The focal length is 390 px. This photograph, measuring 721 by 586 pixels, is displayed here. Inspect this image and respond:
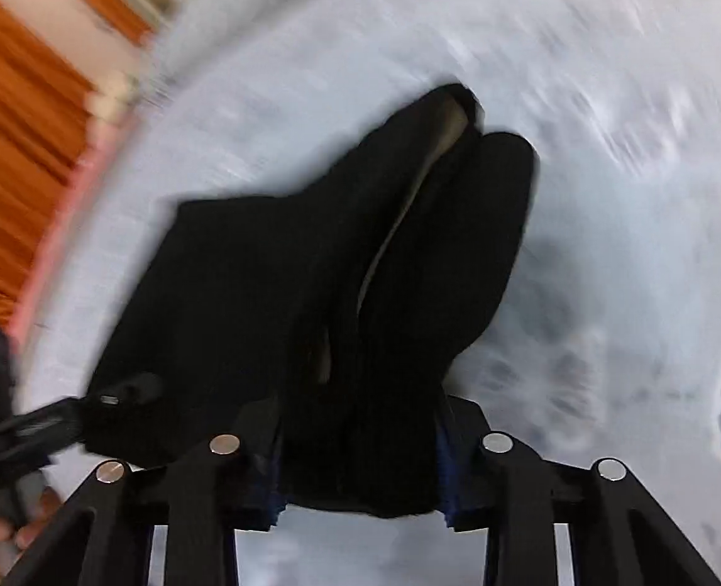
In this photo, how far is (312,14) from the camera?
624 millimetres

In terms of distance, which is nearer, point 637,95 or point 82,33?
point 637,95

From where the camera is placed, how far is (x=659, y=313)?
0.133m

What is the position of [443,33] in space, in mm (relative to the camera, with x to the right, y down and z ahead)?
(85, -262, 325)

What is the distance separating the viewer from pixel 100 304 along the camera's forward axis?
20.62 inches

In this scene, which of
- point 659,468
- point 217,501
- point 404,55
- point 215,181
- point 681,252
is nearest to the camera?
point 217,501

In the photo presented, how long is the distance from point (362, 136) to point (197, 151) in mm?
374

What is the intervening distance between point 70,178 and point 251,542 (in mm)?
2568

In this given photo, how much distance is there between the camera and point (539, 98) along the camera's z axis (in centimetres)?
22.2

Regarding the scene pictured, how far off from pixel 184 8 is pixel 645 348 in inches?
58.21

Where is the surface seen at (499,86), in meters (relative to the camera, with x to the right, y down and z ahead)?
(0.104, -0.152, 0.247)

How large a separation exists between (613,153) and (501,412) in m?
0.154

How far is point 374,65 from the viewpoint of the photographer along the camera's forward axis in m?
0.362

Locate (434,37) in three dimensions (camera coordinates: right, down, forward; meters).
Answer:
(0.076, -0.259, 0.329)

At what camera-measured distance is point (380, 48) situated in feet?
1.239

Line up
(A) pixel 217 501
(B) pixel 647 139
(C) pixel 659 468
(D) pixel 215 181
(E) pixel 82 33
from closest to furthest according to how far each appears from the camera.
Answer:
1. (A) pixel 217 501
2. (C) pixel 659 468
3. (B) pixel 647 139
4. (D) pixel 215 181
5. (E) pixel 82 33

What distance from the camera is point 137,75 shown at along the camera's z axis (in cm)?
178.3

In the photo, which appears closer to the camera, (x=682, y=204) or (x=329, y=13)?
(x=682, y=204)

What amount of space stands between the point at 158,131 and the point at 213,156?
533 millimetres

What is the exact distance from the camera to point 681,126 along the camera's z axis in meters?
0.152

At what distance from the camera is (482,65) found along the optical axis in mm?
269

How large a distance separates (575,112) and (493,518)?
235mm

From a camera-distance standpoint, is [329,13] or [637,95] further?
[329,13]
